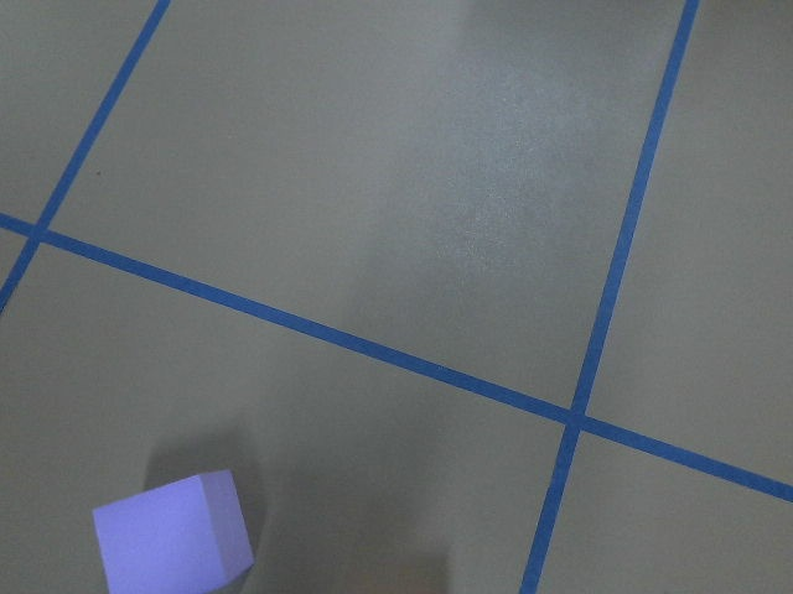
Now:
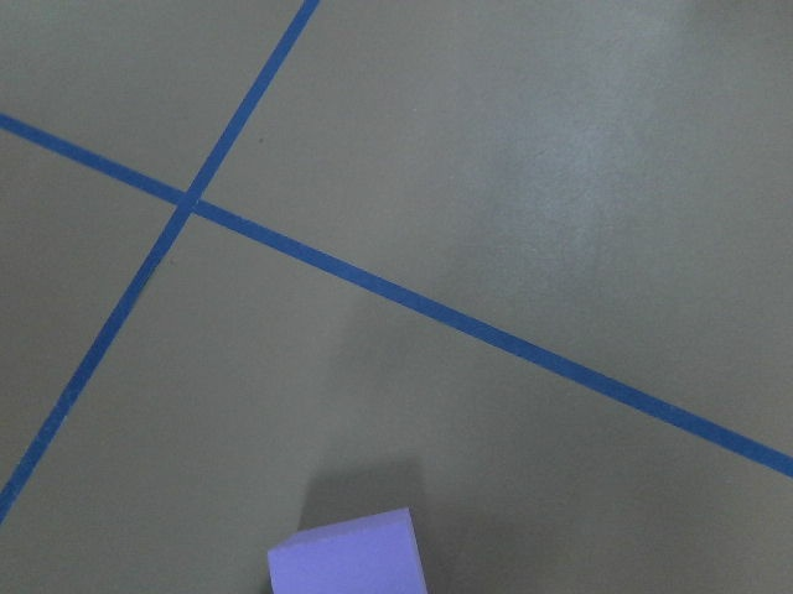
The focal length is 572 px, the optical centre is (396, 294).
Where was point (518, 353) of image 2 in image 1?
[323, 335]
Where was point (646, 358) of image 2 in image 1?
[426, 330]
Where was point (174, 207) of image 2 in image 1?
[25, 238]
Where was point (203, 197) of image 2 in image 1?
[50, 227]
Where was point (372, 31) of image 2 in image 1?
[192, 69]
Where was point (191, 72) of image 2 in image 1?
[34, 117]
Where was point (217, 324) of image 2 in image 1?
[69, 336]
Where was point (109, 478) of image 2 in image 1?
out of view
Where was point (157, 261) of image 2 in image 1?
[14, 286]
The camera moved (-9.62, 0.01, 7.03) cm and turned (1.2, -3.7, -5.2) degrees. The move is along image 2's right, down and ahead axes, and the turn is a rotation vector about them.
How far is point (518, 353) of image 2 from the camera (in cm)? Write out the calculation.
Same point in image 1: (323, 335)
Lens distortion: small
Corrected for the turn = (323, 335) rotated by (-1.2, 3.7, 5.2) degrees = (356, 342)
Parallax in x = 356 - 518 = -162 px
Pixels from centre = 356 - 396 = -40 px
Depth = (focal length · move right - pixels from centre · move ahead) / parallax = (572 · (-9.62) - (-40) · 7.03) / (-162) = (-5502.64 - (-281.2)) / (-162) = -5221.44 / (-162) = 32.2 cm
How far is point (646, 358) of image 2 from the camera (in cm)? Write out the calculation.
Same point in image 1: (426, 330)
Lens distortion: small
Corrected for the turn = (426, 330) rotated by (-1.2, 3.7, 5.2) degrees = (459, 347)
Parallax in x = 459 - 646 = -187 px
Pixels from centre = 459 - 396 = 63 px
Depth = (focal length · move right - pixels from centre · move ahead) / parallax = (572 · (-9.62) - 63 · 7.03) / (-187) = (-5502.64 - 442.89) / (-187) = -5945.53 / (-187) = 31.8 cm
